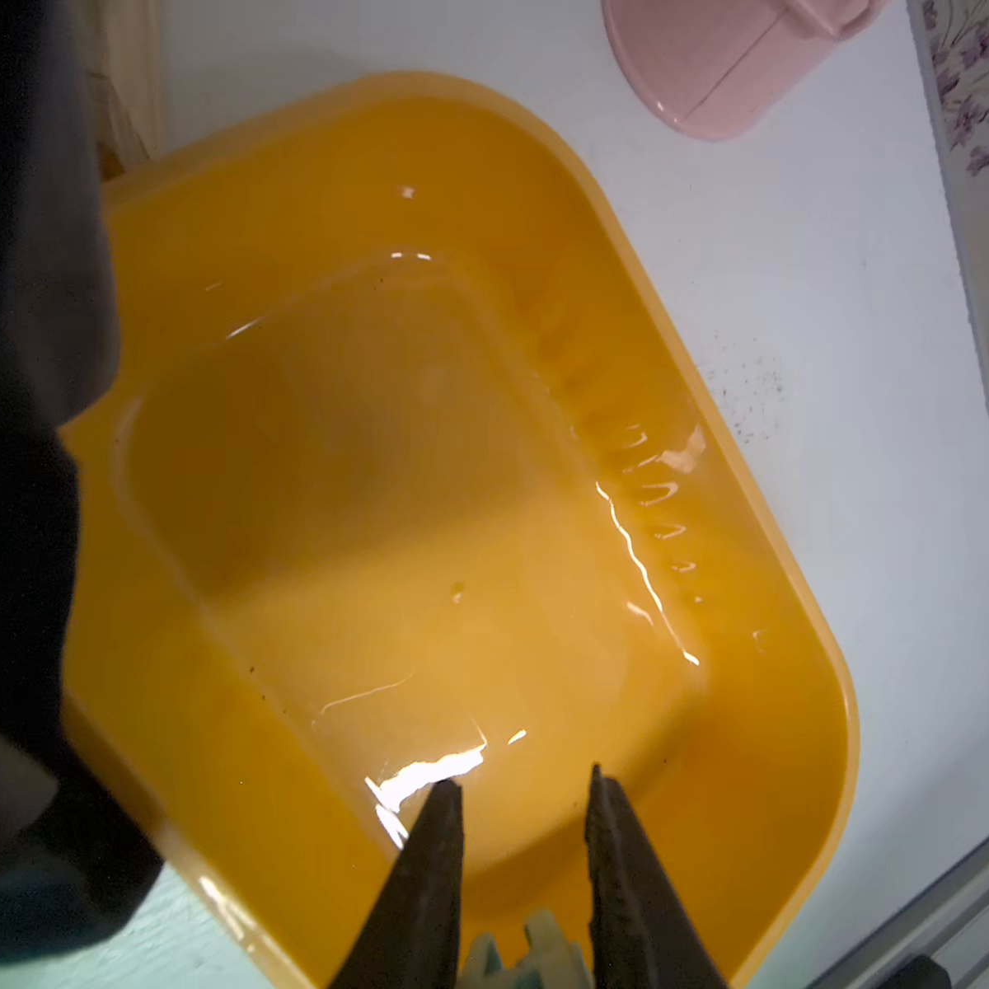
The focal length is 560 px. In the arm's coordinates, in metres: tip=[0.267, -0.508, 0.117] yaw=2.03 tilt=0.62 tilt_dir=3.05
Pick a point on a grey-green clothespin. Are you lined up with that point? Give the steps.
Grey-green clothespin: at (548, 952)
Going straight down, the gripper lands at: (428, 661)
Error right in the image: about -0.004 m
Error up in the image: about -0.010 m
Image right, in the arm's axes = (cos(yaw), sin(yaw)) = (cos(2.03), sin(2.03)) = (-0.443, 0.896)
Image up, in the arm's axes = (-sin(yaw), cos(yaw)) = (-0.896, -0.443)
Move = error right * image right + error up * image up = -0.004 * (-0.443, 0.896) + (-0.010) * (-0.896, -0.443) = (0.011, 0.001) m
Target = tip + move = (0.267, -0.508) + (0.011, 0.001) = (0.278, -0.507) m
Distance to move = sqrt(0.011^2 + 0.001^2) = 0.011 m
Lined up (within 0.02 m)? 0.011 < 0.02, so yes
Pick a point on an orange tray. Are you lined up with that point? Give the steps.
Orange tray: at (760, 546)
Going straight down, the gripper lands at: (428, 661)
Error right in the image: about 0.092 m
Error up in the image: about 0.037 m
Image right, in the arm's axes = (cos(yaw), sin(yaw)) = (cos(2.03), sin(2.03)) = (-0.443, 0.896)
Image up, in the arm's axes = (-sin(yaw), cos(yaw)) = (-0.896, -0.443)
Move = error right * image right + error up * image up = 0.092 * (-0.443, 0.896) + 0.037 * (-0.896, -0.443) = (-0.074, 0.066) m
Target = tip + move = (0.267, -0.508) + (-0.074, 0.066) = (0.193, -0.442) m
Distance to move = sqrt((-0.074)^2 + 0.066^2) = 0.099 m
Lined up (within 0.02 m)? 0.099 >= 0.02, so no
